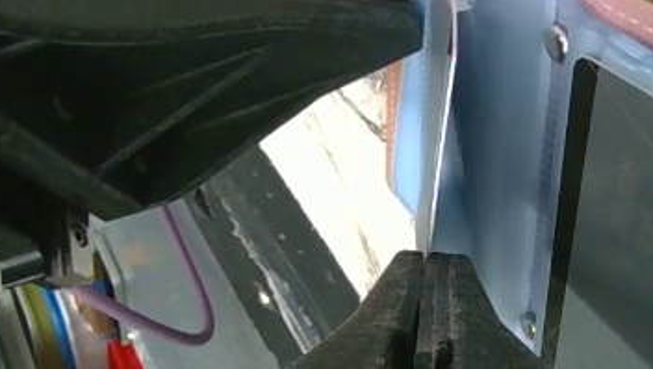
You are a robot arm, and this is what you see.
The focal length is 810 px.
Q1. Quick sanity check: pixel (611, 136) more than 18 cm out from the camera? Return a boolean.
A1. False

Q2. What's the depth to pixel (216, 208)? I need it in cm. Roughly is fine. Reply in plain English.
A2. Looks like 44 cm.

Q3. Tell me whether pixel (210, 351) is closer to the camera than pixel (635, 232). Return a boolean.
A3. False

Q4. Please tell me whether pixel (600, 102) or pixel (301, 132) is farther from the camera. Reply in plain English.
A4. Pixel (301, 132) is farther.

Q5. How far back from the lens is pixel (533, 30)? I need it in cm. Roughly is fine. Reply in plain English.
A5. 16 cm or so.

Q6. Give the 3D distance separating pixel (301, 132) and pixel (600, 102). I need it in cm. Roughly is fine. Reply in plain English.
A6. I'd say 17 cm.

